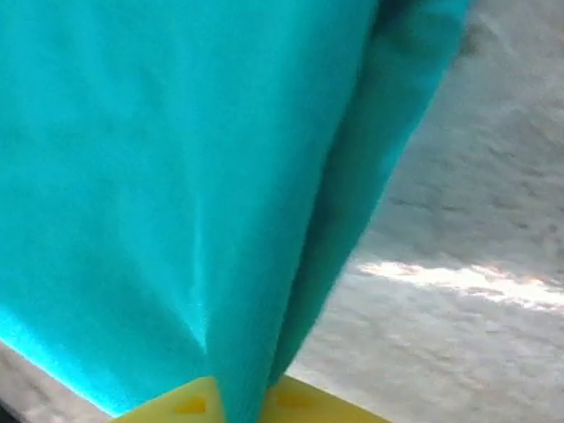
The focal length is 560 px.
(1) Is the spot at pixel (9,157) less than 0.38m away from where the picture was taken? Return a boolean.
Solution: true
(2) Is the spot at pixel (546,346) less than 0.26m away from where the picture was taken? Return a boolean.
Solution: true
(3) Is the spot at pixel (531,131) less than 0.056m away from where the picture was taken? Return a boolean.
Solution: false
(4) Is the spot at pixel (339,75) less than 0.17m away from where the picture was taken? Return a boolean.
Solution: true
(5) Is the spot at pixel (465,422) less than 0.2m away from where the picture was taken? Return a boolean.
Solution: true
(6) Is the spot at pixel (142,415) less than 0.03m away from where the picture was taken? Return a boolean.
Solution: false
